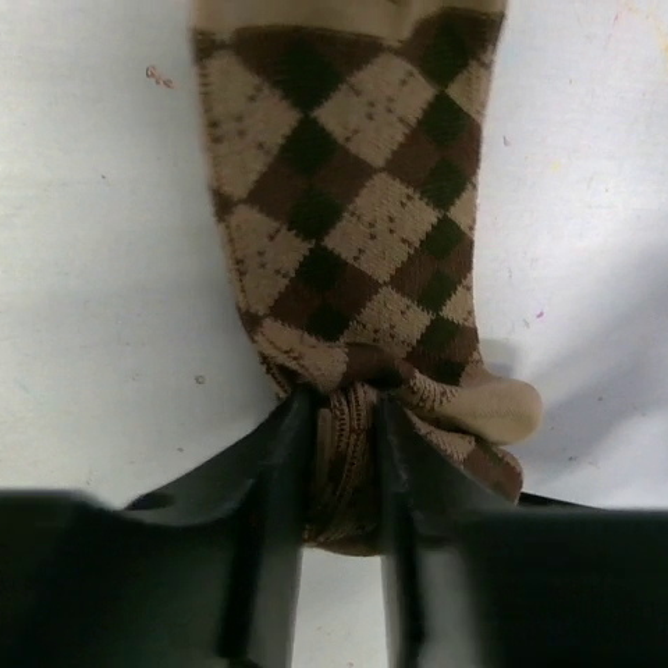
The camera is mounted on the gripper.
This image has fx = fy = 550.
<question>Tell me the distance between the camera and the sock at (343, 107).</question>
<answer>5.2 inches</answer>
